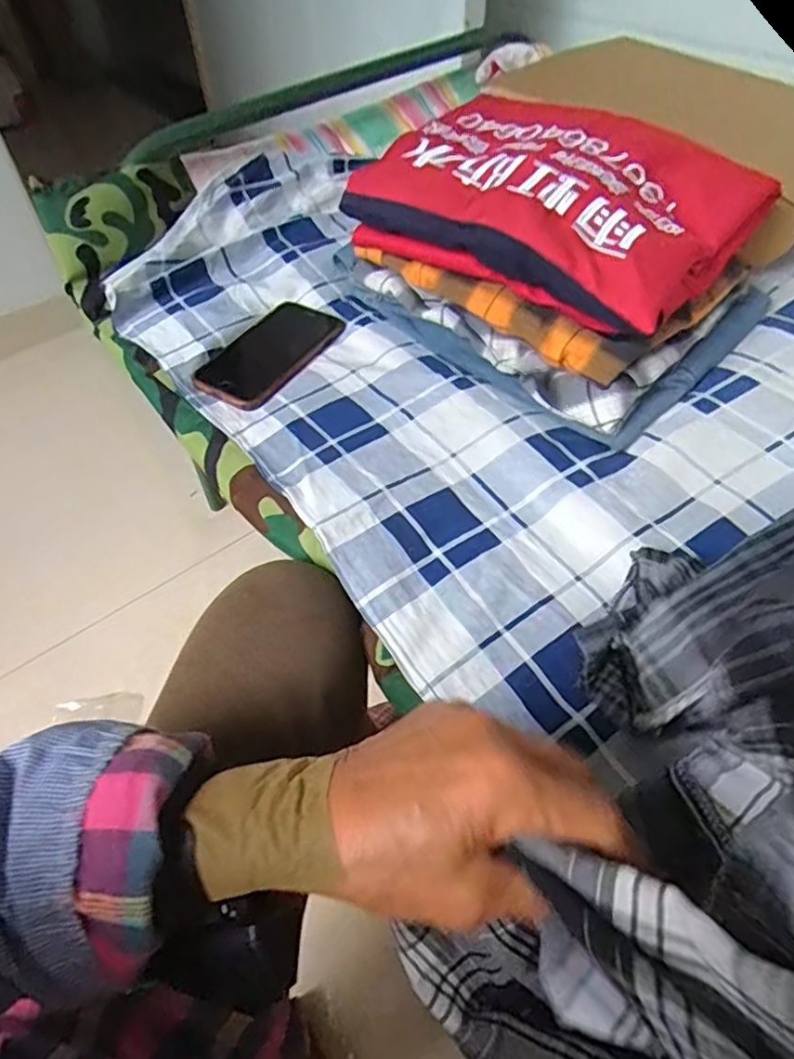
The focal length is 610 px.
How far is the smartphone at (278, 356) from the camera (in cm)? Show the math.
Opposite edges: (217, 398), (319, 310)
True size across the view ≈ 13.9 cm
Size in pixels = √((319 − 217)² + (398 − 310)²) = 135 px
Depth = focal length × true size ÷ size in pixels = 610 × 13.9 ÷ 135 = 62.8 cm
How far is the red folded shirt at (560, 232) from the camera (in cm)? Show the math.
Opposite edges: (393, 143), (727, 265)
True size across the view ≈ 33.3 cm
Size in pixels = √((727 − 393)² + (265 − 143)²) = 356 px
Depth = focal length × true size ÷ size in pixels = 610 × 33.3 ÷ 356 = 57.1 cm
